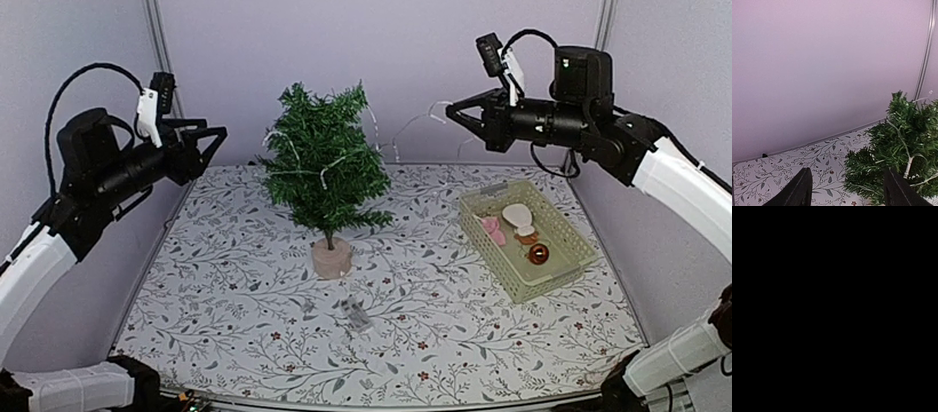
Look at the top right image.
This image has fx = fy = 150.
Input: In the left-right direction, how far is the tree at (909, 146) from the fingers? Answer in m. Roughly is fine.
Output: right 0.09 m
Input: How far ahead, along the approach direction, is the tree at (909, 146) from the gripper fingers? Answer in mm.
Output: 83 mm
